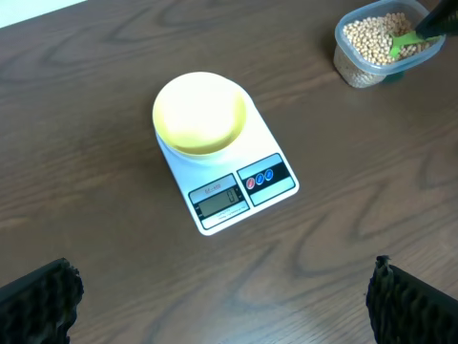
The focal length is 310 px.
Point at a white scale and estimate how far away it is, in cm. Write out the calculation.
Location: (237, 182)
Endpoints: (179, 188), (273, 138)
Apparent size = sqrt((273 - 179)**2 + (188 - 138)**2) = 106 px
Actual size ~ 15.0 cm
Depth = focal length * actual size / apparent size = 310 * 15.0 / 106 = 43.9 cm
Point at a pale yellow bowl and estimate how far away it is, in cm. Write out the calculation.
Location: (200, 104)
Endpoints: (153, 114), (245, 114)
Apparent size = 245 - 153 = 92 px
Actual size ~ 11.8 cm
Depth = focal length * actual size / apparent size = 310 * 11.8 / 92 = 39.8 cm
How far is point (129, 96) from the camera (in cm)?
48.7
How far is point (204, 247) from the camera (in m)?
0.41
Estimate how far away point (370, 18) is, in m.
0.49
